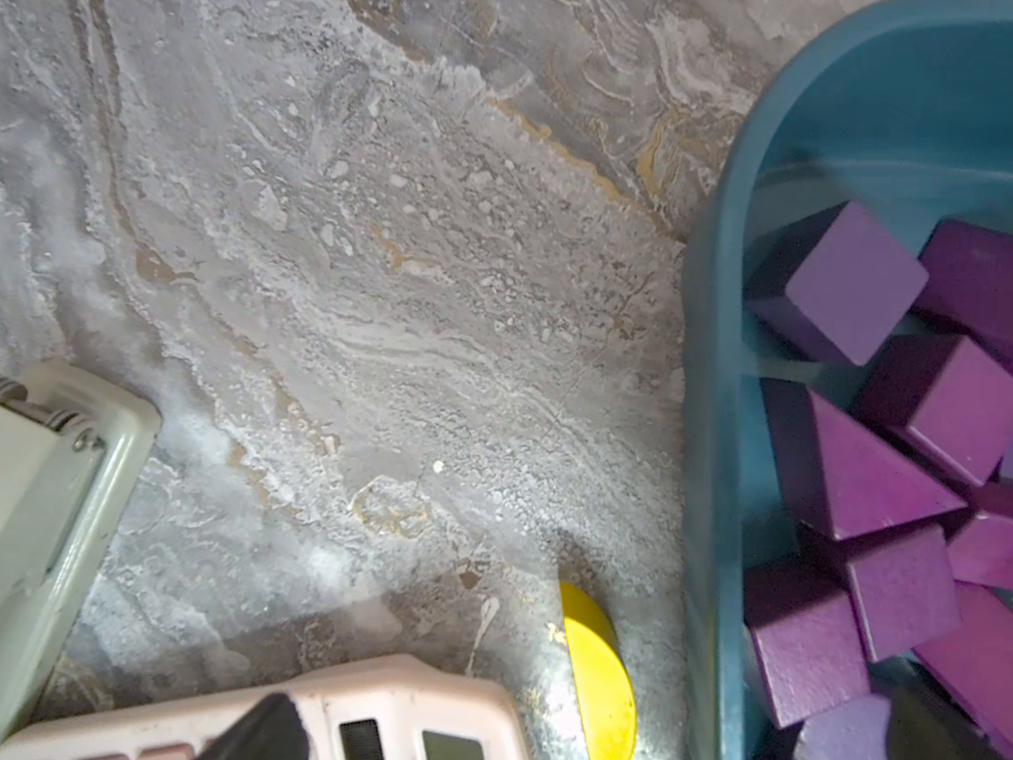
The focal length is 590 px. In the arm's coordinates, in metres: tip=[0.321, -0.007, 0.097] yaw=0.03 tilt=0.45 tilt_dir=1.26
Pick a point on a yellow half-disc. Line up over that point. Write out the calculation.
Yellow half-disc: at (601, 673)
Spot straight below the gripper: (553, 546)
Offset right in the image: about 0.011 m
Offset up in the image: about -0.025 m
Image right, in the arm's axes = (cos(yaw), sin(yaw)) = (cos(0.03), sin(0.03)) = (1.000, 0.030)
Image up, in the arm's axes = (-sin(yaw), cos(yaw)) = (-0.030, 1.000)
Move = offset right * image right + offset up * image up = 0.011 * (1.000, 0.030) + (-0.025) * (-0.030, 1.000) = (0.012, -0.025) m
Goal = tip + move = (0.321, -0.007) + (0.012, -0.025) = (0.333, -0.032) m
Distance to move = sqrt(0.012^2 + (-0.025)^2) = 0.028 m
Lined up before moving (within 0.02 m)? 0.028 >= 0.02, so no
